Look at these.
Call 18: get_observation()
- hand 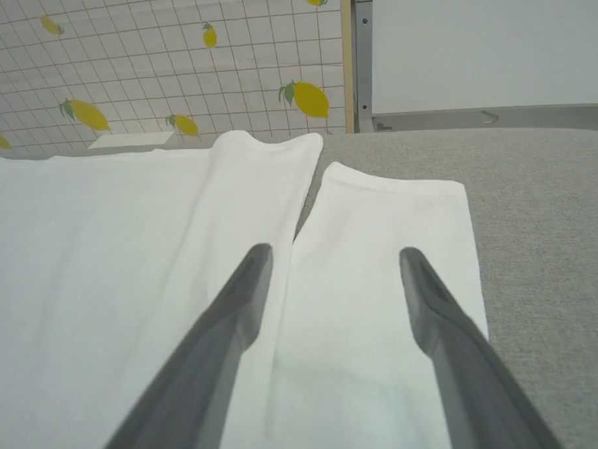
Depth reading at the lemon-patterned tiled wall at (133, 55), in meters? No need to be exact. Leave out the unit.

0.77

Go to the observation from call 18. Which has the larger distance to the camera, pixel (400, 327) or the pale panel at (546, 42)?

pale panel at (546, 42)

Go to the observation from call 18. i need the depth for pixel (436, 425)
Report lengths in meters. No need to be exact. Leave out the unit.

0.12

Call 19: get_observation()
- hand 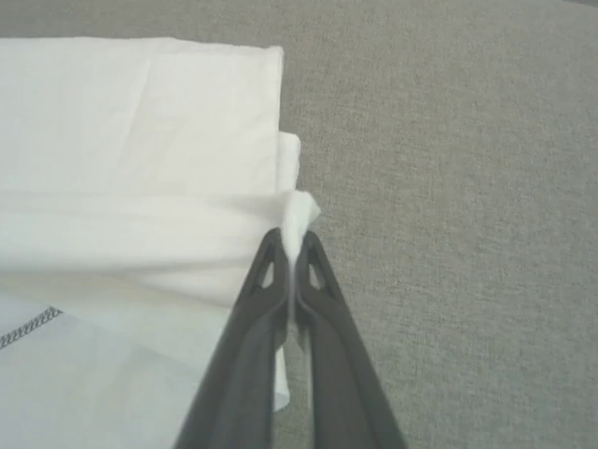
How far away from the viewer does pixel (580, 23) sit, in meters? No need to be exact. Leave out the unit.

0.30

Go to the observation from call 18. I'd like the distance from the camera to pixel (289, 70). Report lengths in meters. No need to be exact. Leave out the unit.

0.75

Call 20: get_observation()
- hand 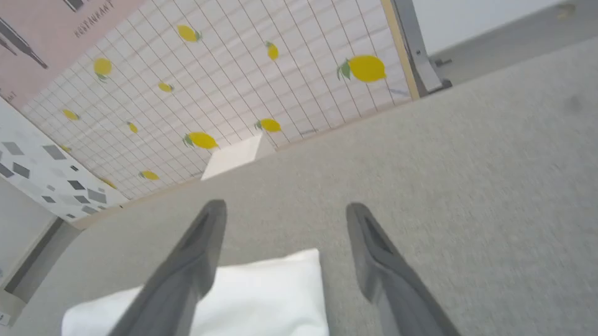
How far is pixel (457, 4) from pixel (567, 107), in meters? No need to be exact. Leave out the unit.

0.75

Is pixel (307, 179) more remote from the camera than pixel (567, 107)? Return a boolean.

true

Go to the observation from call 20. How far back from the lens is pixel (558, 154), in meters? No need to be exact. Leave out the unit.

0.23

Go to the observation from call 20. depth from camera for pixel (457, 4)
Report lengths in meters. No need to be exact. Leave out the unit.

0.87

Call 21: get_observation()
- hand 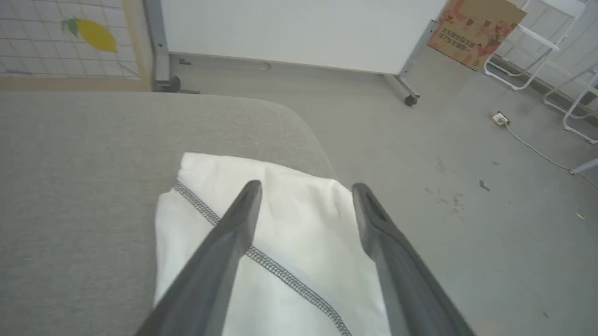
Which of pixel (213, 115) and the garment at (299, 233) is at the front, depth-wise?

garment at (299, 233)

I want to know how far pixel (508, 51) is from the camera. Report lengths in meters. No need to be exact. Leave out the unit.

2.13

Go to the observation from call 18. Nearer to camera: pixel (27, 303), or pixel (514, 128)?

pixel (27, 303)

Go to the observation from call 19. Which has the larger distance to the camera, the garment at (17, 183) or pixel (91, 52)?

pixel (91, 52)

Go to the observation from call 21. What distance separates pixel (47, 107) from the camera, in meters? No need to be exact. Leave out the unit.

0.25

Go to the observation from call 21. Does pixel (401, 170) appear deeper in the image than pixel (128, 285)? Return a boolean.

true

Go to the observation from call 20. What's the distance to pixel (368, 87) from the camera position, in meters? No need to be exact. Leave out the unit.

0.88

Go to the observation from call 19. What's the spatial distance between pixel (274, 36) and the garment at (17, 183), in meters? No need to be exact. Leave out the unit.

0.19

